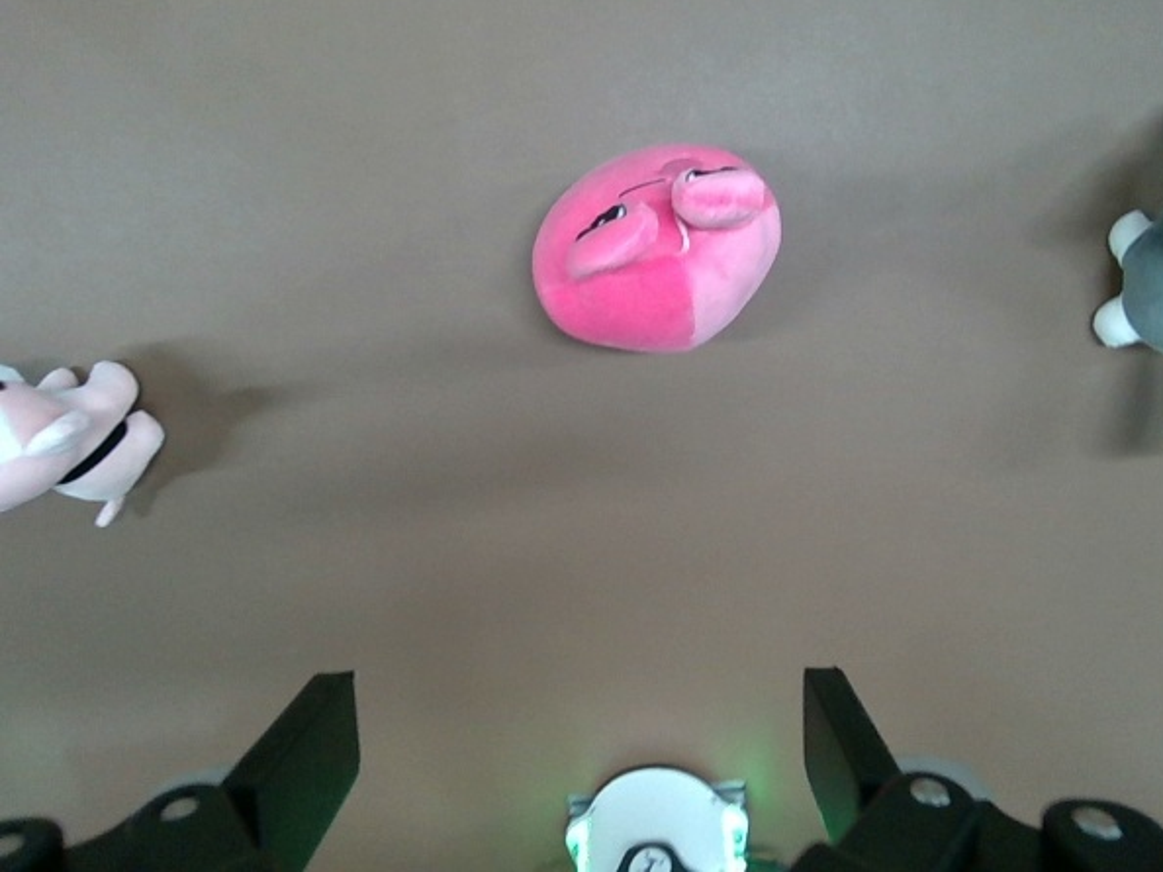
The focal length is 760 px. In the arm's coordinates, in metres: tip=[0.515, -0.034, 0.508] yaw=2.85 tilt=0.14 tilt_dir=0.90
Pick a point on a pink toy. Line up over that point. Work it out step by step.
Pink toy: at (654, 249)
Spot straight below the gripper: (639, 347)
Gap right in the image ≈ 0.013 m
Gap up in the image ≈ 0.076 m
Image right, in the arm's axes = (cos(yaw), sin(yaw)) = (cos(2.85), sin(2.85)) = (-0.958, 0.287)
Image up, in the arm's axes = (-sin(yaw), cos(yaw)) = (-0.287, -0.958)
Move = gap right × image right + gap up × image up = 0.013 × (-0.958, 0.287) + 0.076 × (-0.287, -0.958) = (-0.034, -0.069) m
Target = tip + move = (0.515, -0.034) + (-0.034, -0.069) = (0.481, -0.103) m
Length of the move = √((-0.034)² + (-0.069)²) = 0.077 m
Already lined up (within 0.02 m)? 0.077 ≥ 0.02, so no
